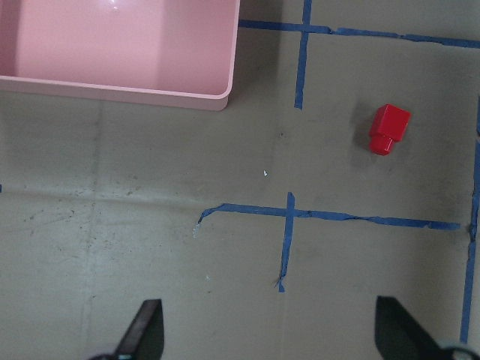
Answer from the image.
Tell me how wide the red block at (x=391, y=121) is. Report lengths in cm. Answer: 3.9 centimetres.
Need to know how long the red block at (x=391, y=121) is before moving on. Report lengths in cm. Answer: 5.9 centimetres.
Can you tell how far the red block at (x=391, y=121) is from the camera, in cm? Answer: 41.7 centimetres.
